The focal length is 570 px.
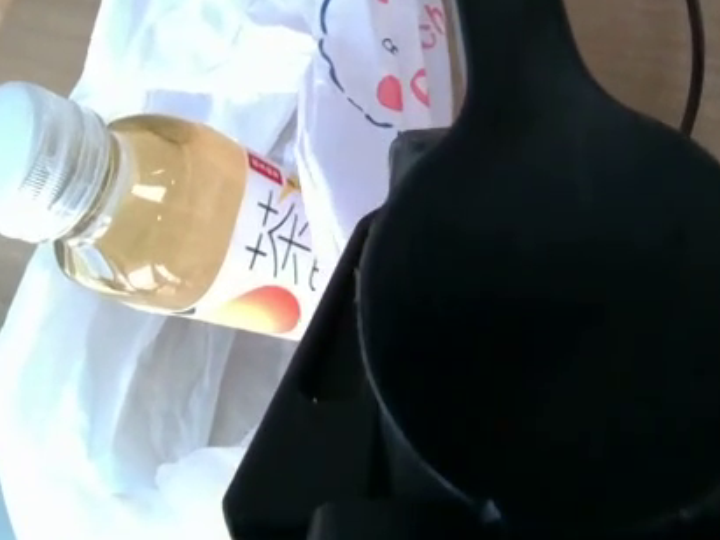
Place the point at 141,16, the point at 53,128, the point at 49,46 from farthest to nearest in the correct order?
the point at 49,46
the point at 141,16
the point at 53,128

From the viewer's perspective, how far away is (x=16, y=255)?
1.571 ft

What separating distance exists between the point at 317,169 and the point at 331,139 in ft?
0.041

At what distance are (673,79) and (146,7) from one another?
9.81 inches

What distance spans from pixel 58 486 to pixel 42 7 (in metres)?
0.481

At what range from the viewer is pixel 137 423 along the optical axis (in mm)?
346

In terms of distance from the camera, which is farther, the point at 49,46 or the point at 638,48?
the point at 49,46

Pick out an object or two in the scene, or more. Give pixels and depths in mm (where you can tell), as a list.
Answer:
- bag [88,449]
- bottle [158,204]: 179 mm

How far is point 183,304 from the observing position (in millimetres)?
194

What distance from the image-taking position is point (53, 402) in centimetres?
32.7

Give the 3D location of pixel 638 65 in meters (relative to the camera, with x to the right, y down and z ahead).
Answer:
(0.133, -0.098, 0.254)

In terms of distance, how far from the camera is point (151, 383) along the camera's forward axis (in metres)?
0.349

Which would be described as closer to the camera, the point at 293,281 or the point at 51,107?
the point at 51,107

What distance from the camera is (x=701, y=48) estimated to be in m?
0.237

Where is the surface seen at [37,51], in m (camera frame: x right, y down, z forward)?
(-0.293, -0.202, 0.558)

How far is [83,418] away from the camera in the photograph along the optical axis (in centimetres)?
33.9

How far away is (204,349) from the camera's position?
33.3 cm

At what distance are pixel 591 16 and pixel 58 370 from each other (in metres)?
0.342
